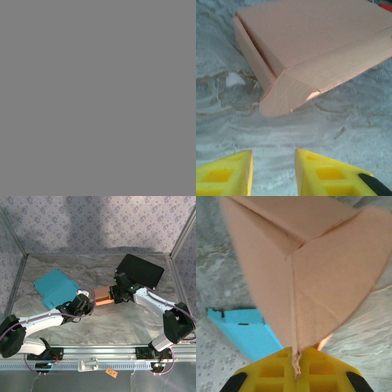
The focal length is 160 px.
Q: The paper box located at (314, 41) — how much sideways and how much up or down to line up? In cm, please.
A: 3.3 cm to the right, 5.8 cm up
